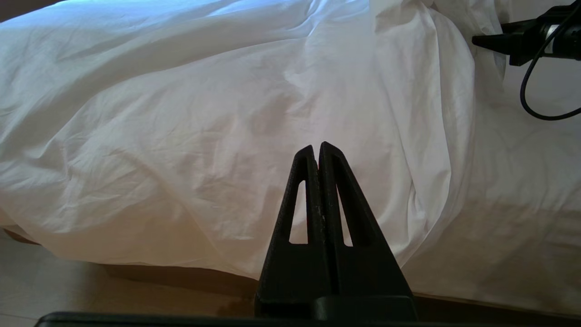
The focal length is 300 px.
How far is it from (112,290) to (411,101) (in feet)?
2.806

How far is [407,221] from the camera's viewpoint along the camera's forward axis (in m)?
0.305

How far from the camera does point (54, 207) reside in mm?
364

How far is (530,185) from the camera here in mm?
394

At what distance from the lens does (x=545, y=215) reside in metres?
0.391

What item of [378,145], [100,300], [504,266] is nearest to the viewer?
[378,145]

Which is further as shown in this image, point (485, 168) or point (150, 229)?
point (485, 168)

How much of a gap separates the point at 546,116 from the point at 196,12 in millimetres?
708

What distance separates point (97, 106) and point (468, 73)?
1.562ft

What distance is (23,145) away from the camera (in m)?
0.376

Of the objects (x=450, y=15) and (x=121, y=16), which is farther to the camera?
(x=121, y=16)

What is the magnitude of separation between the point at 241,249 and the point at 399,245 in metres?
0.181

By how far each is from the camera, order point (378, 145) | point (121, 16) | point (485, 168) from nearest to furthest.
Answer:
point (378, 145), point (485, 168), point (121, 16)

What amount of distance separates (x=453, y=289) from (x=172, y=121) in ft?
1.664

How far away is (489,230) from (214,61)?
48.2cm

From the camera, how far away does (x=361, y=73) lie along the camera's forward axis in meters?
0.406

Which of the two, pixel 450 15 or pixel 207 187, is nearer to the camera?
pixel 207 187

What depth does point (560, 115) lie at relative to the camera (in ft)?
1.626

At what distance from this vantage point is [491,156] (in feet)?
1.359

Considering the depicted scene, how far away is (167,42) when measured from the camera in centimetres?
49.7

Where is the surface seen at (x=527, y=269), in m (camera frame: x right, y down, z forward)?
(0.356, 0.153, 0.436)

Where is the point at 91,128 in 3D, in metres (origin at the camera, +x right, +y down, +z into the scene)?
(-0.260, -0.051, 0.382)

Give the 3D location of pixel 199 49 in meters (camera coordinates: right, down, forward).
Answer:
(-0.154, -0.201, 0.500)
